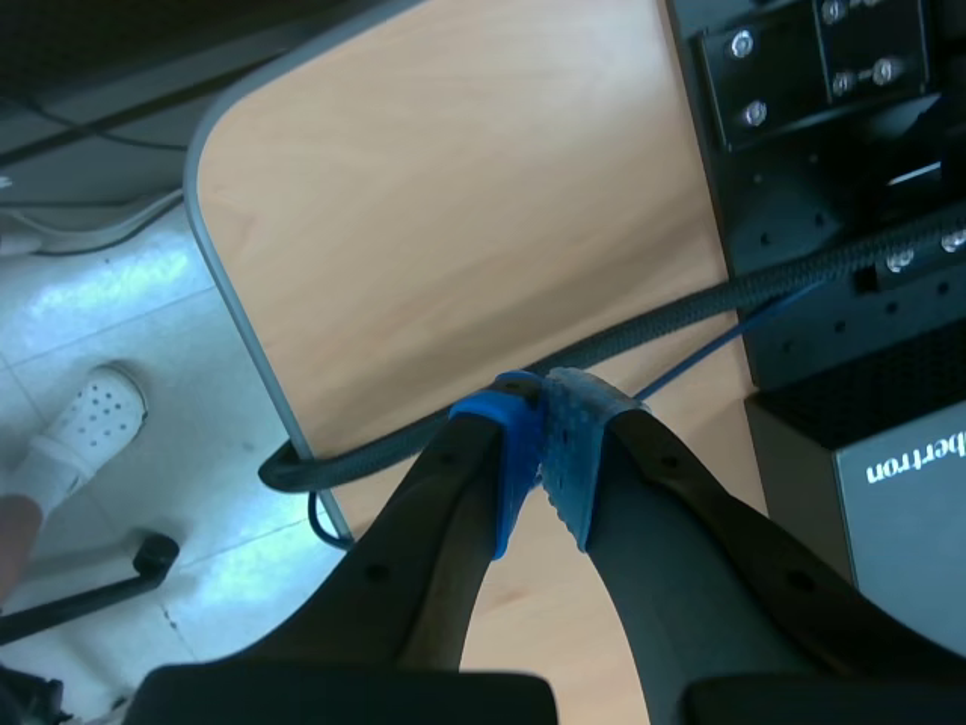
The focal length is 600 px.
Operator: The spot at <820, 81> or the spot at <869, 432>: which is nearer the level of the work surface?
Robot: The spot at <820, 81>.
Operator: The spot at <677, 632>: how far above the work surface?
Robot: Around 9.1 inches.
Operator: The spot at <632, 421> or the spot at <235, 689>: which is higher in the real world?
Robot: The spot at <235, 689>.
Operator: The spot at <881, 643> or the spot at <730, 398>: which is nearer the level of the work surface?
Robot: The spot at <730, 398>.
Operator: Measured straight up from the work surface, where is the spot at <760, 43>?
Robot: Around 0.7 inches.
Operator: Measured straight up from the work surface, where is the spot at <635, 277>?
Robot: Around 0.0 inches.
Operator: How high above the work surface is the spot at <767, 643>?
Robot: Around 9.8 inches.
